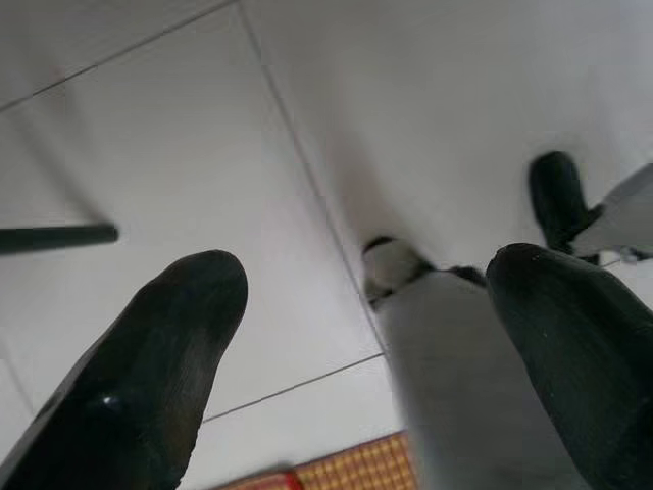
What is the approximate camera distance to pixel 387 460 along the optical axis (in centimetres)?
65.2

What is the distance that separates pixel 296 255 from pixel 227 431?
305 mm

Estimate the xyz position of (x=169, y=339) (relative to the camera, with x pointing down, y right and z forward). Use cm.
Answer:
(1.5, -2.6, 6.5)

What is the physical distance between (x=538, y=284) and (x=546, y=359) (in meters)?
0.014

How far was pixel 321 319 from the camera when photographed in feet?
2.016

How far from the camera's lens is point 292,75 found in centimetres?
58.6

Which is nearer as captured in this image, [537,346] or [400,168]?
[537,346]

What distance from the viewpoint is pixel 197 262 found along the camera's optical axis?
87 mm

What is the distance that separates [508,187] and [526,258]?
550 mm

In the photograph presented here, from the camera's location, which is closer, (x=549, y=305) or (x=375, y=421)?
(x=549, y=305)

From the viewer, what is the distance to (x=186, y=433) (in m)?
0.071

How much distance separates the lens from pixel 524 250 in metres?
0.090

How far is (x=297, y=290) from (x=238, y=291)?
0.523 meters

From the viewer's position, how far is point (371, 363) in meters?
0.628

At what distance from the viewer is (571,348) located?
0.070 metres

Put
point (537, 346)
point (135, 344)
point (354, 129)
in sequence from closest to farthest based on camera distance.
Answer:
1. point (135, 344)
2. point (537, 346)
3. point (354, 129)

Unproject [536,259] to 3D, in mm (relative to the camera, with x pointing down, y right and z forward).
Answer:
(3, 41, 85)

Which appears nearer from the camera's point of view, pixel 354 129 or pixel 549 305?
pixel 549 305

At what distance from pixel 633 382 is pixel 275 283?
571 millimetres

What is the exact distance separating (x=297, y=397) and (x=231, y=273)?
1.951 ft

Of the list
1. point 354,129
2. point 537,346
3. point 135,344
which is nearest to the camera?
point 135,344

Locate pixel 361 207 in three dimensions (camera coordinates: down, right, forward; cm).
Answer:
(-5.3, 3.7, 59.8)

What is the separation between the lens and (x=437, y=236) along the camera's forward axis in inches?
23.46
